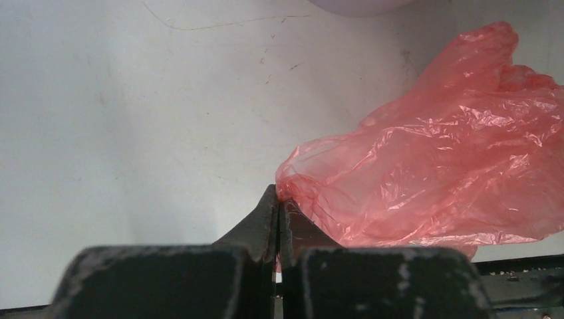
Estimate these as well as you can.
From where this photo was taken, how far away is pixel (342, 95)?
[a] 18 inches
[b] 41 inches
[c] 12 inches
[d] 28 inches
[c]
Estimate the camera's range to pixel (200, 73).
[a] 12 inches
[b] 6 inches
[a]
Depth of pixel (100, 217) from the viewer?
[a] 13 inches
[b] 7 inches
[a]
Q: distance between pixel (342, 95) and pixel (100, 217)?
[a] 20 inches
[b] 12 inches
[b]
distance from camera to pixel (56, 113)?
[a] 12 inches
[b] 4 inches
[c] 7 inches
[a]
